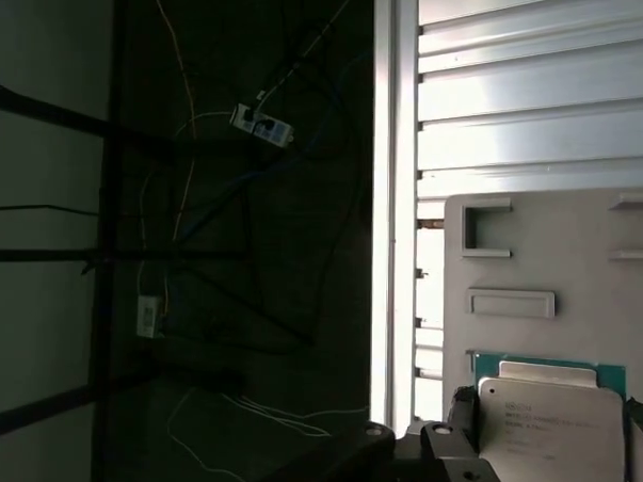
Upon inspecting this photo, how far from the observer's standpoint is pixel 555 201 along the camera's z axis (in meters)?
0.26

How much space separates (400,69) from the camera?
0.29 meters

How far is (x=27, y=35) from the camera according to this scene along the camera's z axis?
1235 mm

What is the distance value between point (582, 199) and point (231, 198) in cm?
114.6

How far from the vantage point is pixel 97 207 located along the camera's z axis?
1.47 meters

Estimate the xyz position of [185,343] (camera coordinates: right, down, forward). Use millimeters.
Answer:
(-451, 341, 1387)

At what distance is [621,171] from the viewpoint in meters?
0.25

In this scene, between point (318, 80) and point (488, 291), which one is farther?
point (318, 80)

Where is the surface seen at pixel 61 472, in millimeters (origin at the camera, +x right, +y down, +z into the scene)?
(-881, 786, 1400)

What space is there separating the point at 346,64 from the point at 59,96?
3.009 feet

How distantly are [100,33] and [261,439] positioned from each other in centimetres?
144.9

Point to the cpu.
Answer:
(549,426)

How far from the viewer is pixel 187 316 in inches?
54.47

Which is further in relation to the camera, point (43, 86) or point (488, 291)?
point (43, 86)

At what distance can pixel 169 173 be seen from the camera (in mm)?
1411

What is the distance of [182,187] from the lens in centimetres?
138.9

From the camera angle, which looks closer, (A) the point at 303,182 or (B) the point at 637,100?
(B) the point at 637,100

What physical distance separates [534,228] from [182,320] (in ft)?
4.28
